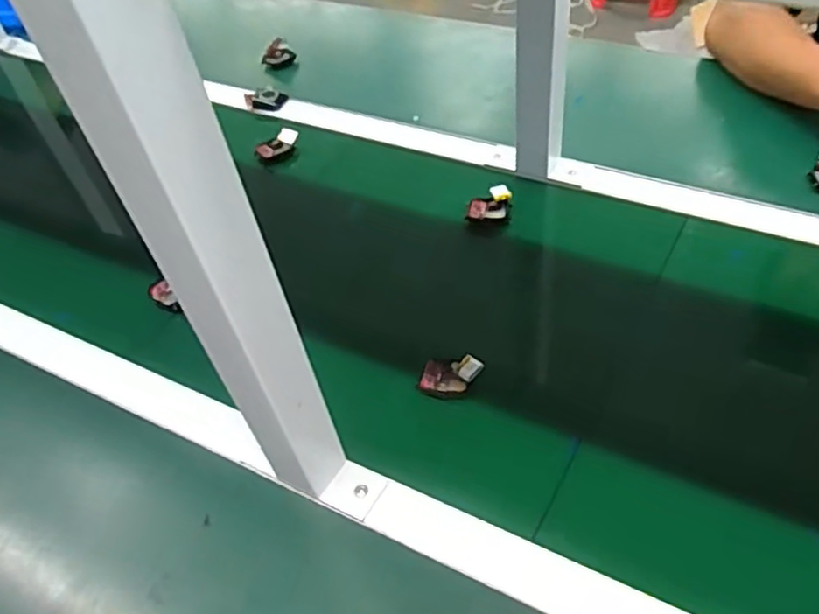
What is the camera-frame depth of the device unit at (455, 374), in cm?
55.1
